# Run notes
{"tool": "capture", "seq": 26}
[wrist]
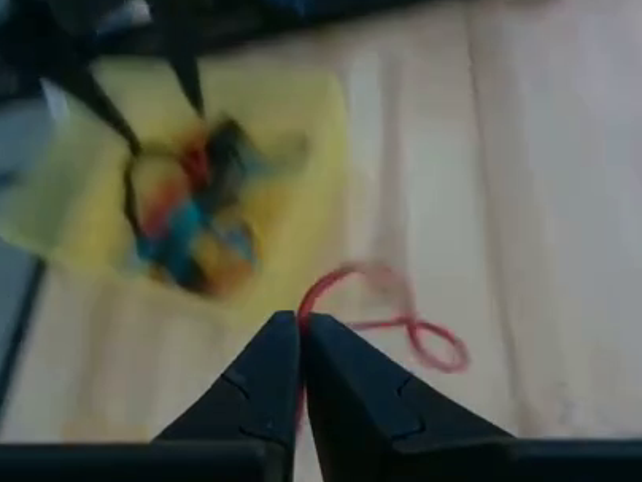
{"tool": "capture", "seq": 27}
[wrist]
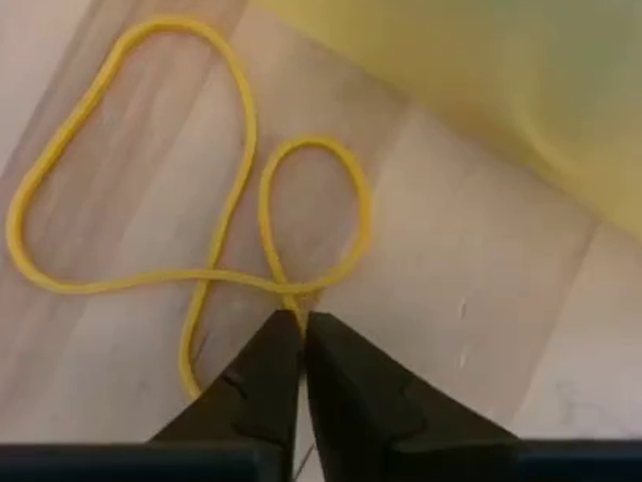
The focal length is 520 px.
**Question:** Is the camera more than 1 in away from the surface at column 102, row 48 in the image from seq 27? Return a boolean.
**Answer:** true

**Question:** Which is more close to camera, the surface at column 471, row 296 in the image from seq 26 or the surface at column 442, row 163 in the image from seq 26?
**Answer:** the surface at column 471, row 296 in the image from seq 26

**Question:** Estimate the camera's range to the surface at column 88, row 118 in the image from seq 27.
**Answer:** 3.3 in

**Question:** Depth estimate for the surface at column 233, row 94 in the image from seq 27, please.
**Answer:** 3.4 in

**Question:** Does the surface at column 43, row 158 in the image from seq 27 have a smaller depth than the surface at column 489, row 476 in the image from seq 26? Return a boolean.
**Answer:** false

